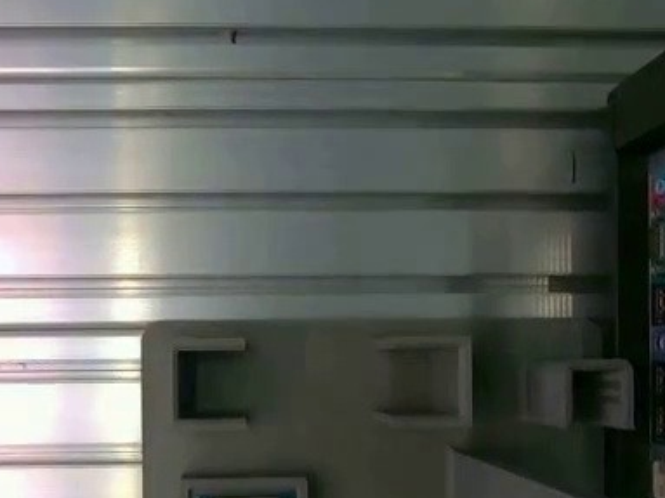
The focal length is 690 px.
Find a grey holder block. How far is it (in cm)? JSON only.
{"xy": [587, 393], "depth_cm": 30.1}
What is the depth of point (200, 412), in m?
0.315
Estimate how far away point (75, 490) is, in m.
0.320
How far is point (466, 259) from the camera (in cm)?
32.5
